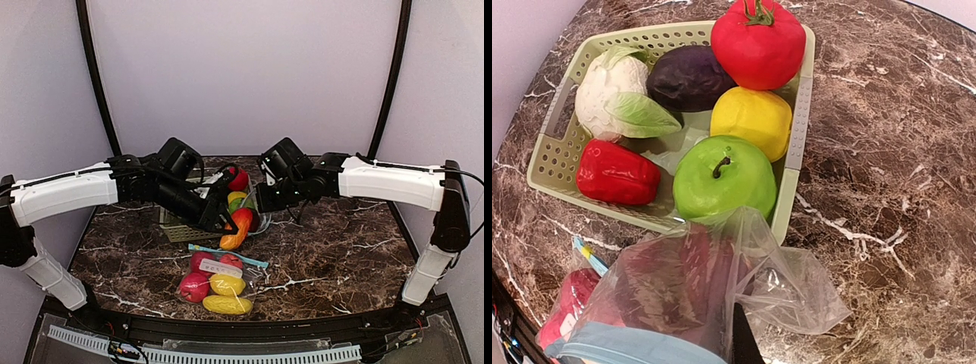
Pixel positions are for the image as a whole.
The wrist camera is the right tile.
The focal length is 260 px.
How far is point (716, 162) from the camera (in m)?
0.173
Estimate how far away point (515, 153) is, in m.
0.394
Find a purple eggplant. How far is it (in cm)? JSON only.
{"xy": [690, 75], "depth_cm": 23.3}
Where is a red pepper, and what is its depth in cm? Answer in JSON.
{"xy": [617, 172], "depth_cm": 24.0}
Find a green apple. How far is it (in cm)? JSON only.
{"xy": [722, 178], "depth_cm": 16.7}
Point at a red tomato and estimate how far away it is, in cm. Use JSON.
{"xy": [758, 42], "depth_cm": 16.4}
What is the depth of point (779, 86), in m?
0.192
